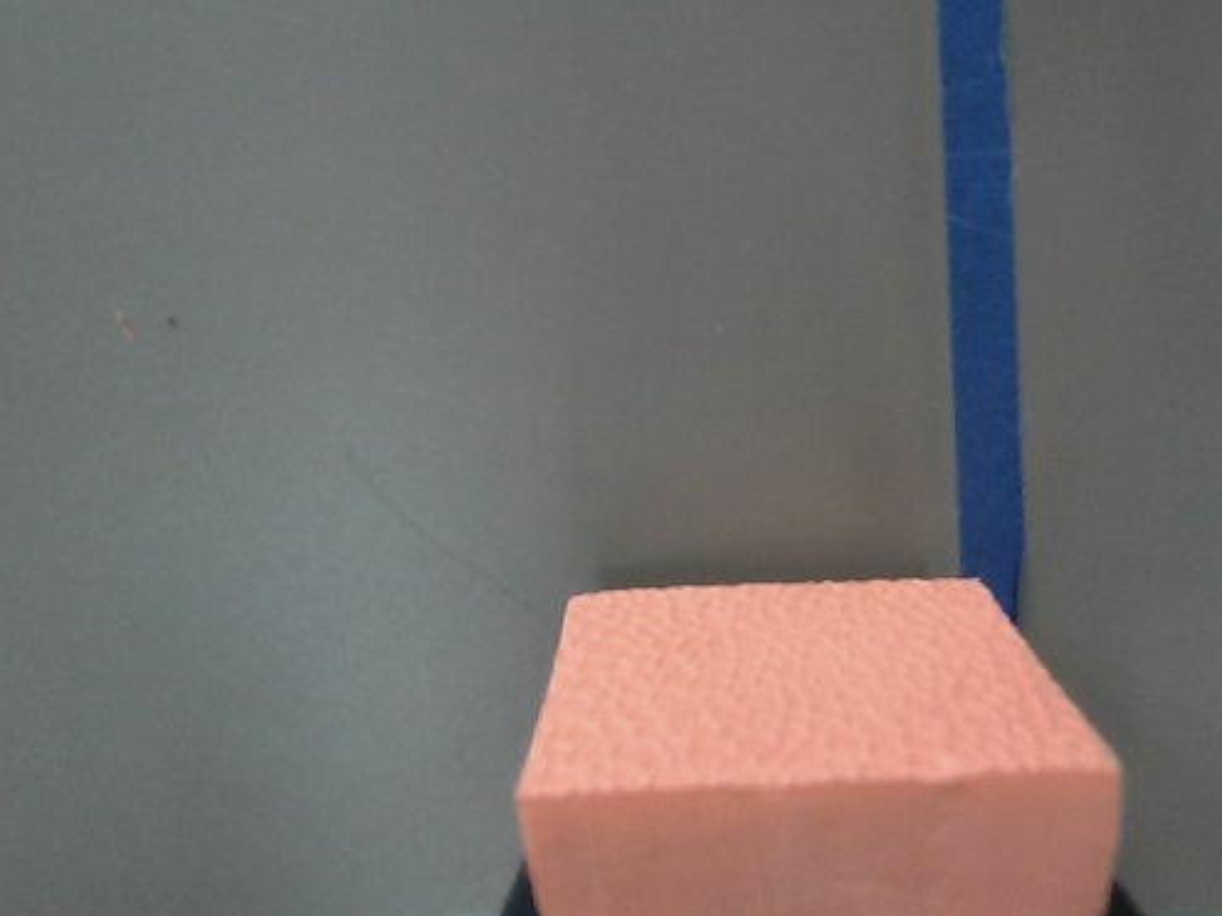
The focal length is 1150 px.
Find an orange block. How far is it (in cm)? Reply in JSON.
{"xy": [818, 803], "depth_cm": 11.8}
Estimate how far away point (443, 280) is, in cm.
17.5
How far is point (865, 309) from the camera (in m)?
0.175
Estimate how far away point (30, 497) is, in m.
0.179
